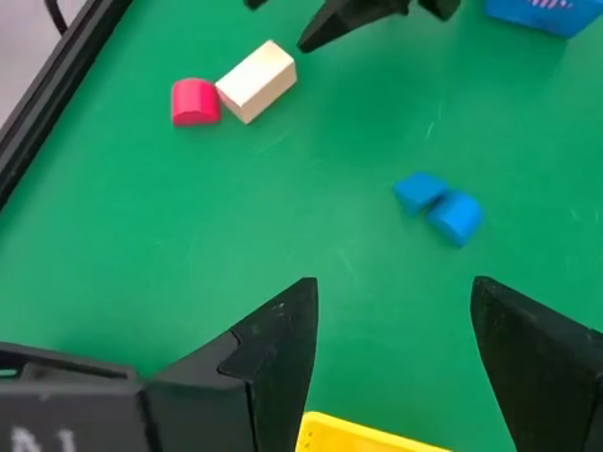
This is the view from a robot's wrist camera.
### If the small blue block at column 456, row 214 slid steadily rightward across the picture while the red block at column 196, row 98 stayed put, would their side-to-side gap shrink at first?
No.

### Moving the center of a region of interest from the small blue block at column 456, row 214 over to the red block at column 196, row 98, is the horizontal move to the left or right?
Left.

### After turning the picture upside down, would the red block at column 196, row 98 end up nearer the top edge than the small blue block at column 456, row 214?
No.

